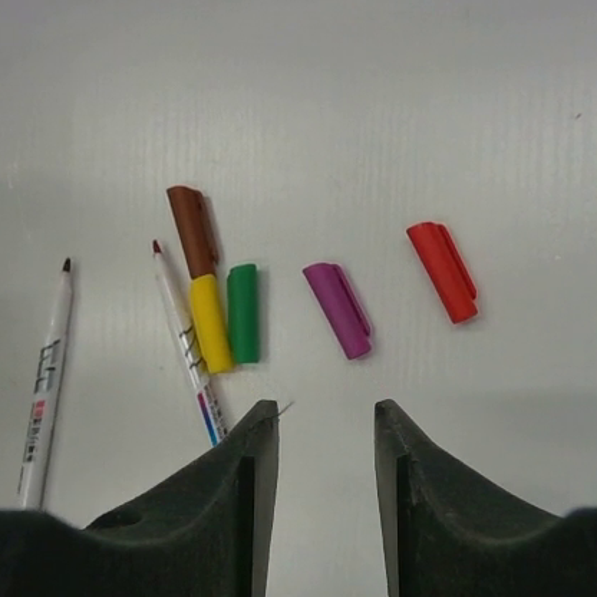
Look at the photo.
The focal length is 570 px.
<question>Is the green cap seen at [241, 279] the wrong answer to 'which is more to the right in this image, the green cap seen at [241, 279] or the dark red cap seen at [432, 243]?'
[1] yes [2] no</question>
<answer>1</answer>
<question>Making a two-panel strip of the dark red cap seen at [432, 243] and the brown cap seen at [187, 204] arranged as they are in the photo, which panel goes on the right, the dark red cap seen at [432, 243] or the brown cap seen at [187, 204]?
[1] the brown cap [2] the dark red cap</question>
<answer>2</answer>
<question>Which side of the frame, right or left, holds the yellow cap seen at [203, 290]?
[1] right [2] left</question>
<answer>2</answer>
